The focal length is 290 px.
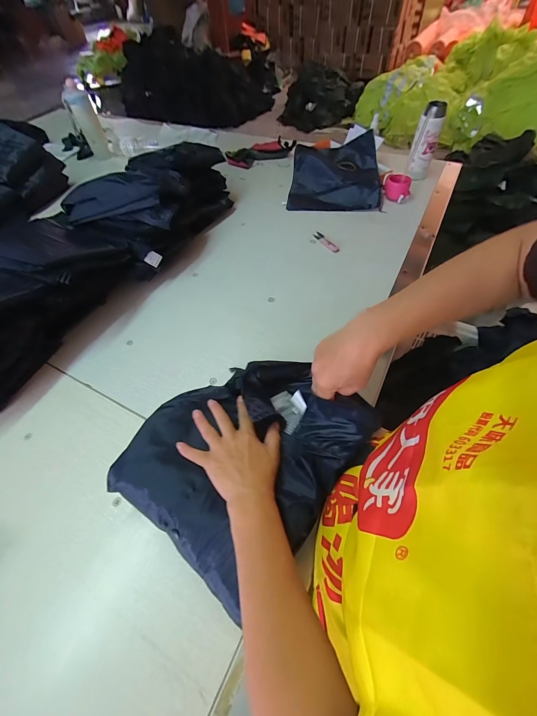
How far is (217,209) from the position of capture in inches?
33.11

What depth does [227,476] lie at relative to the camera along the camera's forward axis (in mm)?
354

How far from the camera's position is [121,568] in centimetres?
39.8

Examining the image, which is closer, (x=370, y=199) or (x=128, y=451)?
(x=128, y=451)

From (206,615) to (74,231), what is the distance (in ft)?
2.52

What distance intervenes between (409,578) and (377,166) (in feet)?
3.51

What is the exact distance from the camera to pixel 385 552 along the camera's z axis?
190mm

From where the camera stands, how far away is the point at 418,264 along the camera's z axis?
719mm

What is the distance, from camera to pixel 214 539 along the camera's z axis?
34.3 cm

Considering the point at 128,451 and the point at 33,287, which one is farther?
the point at 33,287

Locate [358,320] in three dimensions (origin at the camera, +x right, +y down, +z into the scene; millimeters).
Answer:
(105, -44, 338)

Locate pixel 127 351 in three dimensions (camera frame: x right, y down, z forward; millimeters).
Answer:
(-299, -15, 618)

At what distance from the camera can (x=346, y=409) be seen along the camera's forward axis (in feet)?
1.27

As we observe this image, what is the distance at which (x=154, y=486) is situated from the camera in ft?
1.22

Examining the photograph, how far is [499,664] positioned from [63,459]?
583 millimetres

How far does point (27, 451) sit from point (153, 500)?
1.006 feet

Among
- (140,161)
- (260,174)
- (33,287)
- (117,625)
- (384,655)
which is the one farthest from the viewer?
(260,174)

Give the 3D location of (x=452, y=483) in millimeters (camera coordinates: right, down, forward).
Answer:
(107, 73, 169)

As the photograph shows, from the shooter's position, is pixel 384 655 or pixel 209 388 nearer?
pixel 384 655

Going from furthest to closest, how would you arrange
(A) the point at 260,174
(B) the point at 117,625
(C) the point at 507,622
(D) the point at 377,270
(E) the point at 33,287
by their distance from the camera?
(A) the point at 260,174, (D) the point at 377,270, (E) the point at 33,287, (B) the point at 117,625, (C) the point at 507,622

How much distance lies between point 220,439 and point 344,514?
17.6cm

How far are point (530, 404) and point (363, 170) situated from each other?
95.7 cm

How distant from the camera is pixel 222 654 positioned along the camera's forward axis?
1.139 feet
